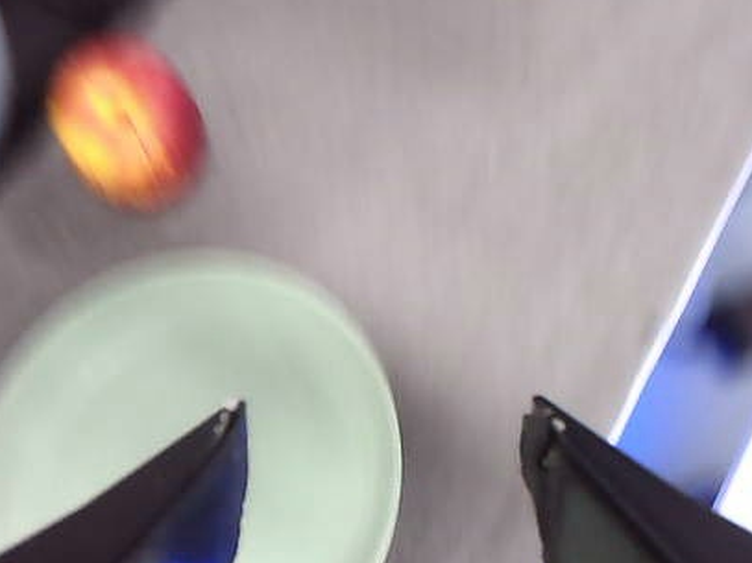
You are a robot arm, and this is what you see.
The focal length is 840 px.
### Compute the distance between the fingertips and the green plate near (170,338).
About 12.6 inches.

